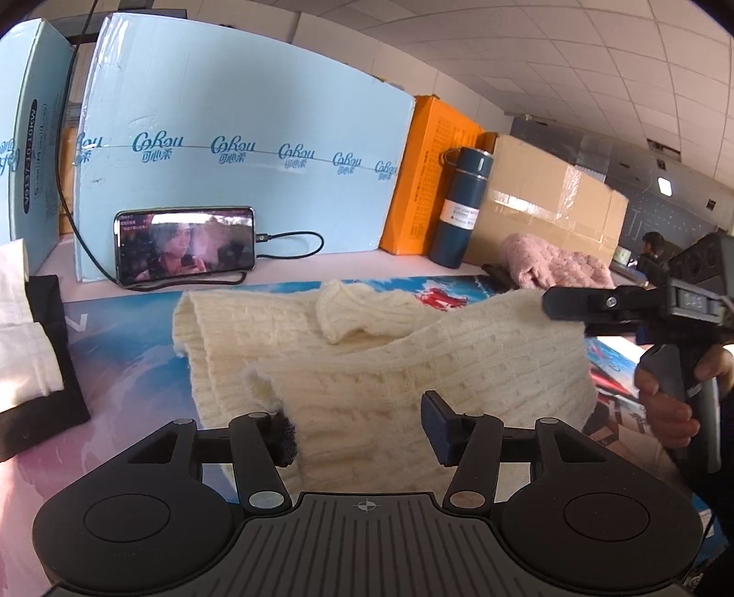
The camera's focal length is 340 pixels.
What's the straight distance from the table at pixel (321, 262) over to the point at (178, 481) (inches)? Answer in a sentence. The 3D distance between the table at pixel (321, 262) and the point at (178, 481) comes to 15.9 in.
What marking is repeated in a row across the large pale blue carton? A blue brand logo with writing
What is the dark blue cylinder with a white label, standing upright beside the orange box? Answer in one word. Bottle
Q: distance between the pink knit garment at pixel (551, 262) and the pale blue carton at pixel (253, 161) (inches)? Answer in a sentence. The straight-line distance between the pink knit garment at pixel (551, 262) and the pale blue carton at pixel (253, 161) is 18.8 in.
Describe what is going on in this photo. A black gripper is at work over a folded cream garment on a colorful tabletop, and a hand holds a second black gripper on the right. Behind the garment are a phone with a cable plugged in and several boxes. The room has a white tiled ceiling, and a person is visible in the background.
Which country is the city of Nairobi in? Kenya
between the pink knit garment at pixel (551, 262) and the pale blue carton at pixel (253, 161) which is further from camera
Answer in a sentence. Measured from the camera, the farther of the pink knit garment at pixel (551, 262) and the pale blue carton at pixel (253, 161) is the pink knit garment.
Straight-line distance, the point at (322, 120) to the orange box at pixel (427, 184) (inches)? Answer in a sentence. The vector from the point at (322, 120) to the orange box at pixel (427, 184) has a length of 9.1 in.
